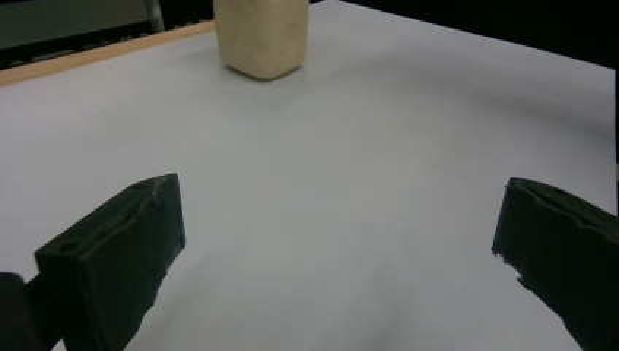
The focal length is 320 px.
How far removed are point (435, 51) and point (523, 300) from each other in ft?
1.279

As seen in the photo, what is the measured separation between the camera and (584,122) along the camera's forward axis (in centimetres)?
33.3

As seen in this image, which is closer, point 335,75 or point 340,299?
point 340,299

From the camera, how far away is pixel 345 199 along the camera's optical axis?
22.4 centimetres

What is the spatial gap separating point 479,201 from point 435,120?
0.110 meters

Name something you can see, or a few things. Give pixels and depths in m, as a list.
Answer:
- cup (262,35): 0.315 m

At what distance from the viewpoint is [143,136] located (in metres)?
0.264

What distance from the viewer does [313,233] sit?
0.200 m

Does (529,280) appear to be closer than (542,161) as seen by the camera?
Yes

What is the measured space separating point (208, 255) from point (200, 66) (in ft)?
0.879

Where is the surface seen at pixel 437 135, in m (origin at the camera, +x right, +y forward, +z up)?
(0.119, 0.295, 0.038)

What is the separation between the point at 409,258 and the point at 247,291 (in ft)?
0.316

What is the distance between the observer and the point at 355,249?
19.3 centimetres

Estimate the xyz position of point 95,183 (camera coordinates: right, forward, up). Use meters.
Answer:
(-0.149, 0.220, -0.005)

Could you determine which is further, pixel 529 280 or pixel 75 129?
pixel 75 129

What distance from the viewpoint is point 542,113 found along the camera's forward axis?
0.342 m

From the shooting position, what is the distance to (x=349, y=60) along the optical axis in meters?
0.416

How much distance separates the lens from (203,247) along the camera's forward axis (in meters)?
0.186
